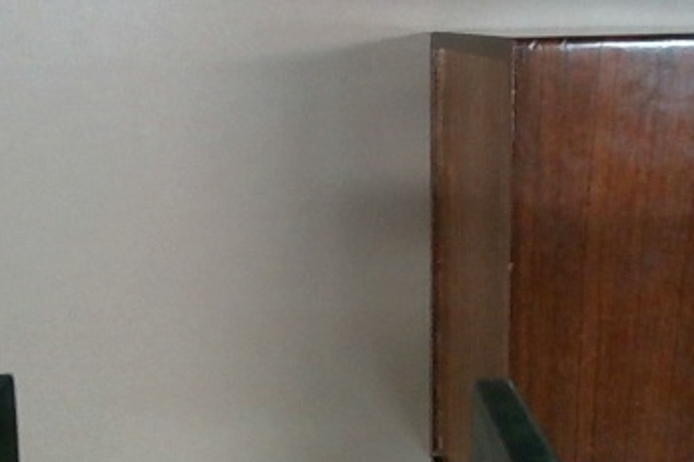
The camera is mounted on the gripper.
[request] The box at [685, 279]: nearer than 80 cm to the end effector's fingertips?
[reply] yes
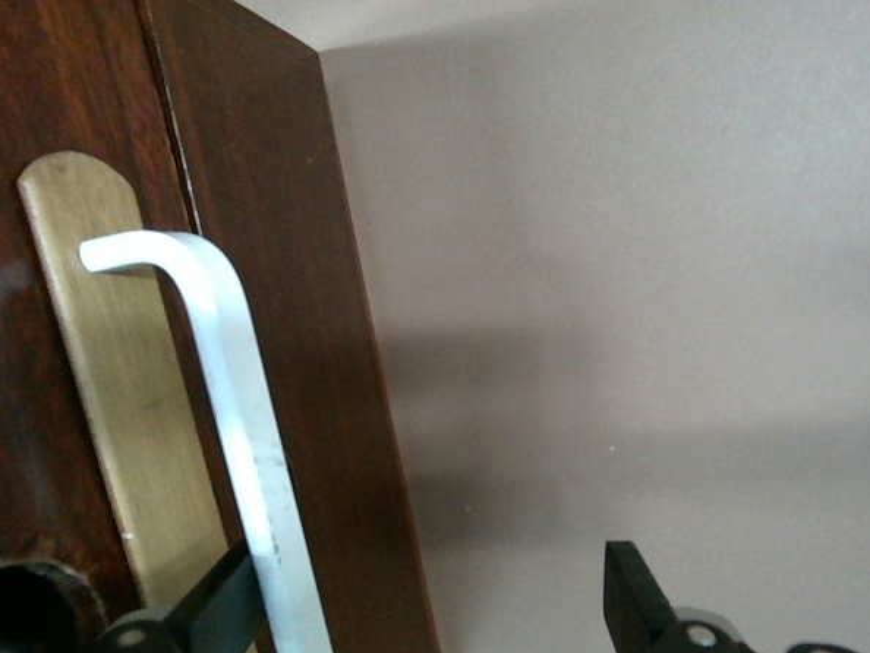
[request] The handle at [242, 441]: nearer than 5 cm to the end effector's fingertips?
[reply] no
